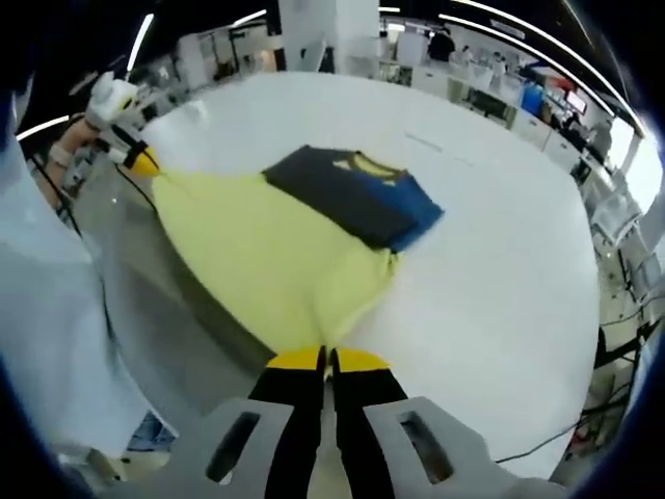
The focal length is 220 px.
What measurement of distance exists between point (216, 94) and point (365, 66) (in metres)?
2.071

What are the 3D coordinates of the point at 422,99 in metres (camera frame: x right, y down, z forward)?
(0.430, -0.695, 0.770)

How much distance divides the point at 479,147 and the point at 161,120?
1.856m

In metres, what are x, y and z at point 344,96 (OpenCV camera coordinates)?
(0.067, -0.652, 0.765)

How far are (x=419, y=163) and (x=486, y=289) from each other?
319mm

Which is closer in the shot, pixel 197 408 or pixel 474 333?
pixel 197 408

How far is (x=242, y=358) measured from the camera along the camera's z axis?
24.1 centimetres

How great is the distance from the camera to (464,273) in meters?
0.292

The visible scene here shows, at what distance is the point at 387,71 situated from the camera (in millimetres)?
2297

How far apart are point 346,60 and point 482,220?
2852 millimetres

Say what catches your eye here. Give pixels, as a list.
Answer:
- garment (270,255)

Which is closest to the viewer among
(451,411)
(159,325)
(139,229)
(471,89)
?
(451,411)

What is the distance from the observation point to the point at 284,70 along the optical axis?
257.4cm

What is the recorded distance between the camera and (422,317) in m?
0.262

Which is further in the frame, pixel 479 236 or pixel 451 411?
pixel 479 236

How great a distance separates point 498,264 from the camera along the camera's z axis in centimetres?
29.6

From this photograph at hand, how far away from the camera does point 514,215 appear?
35.8 cm

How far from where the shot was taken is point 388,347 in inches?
9.57
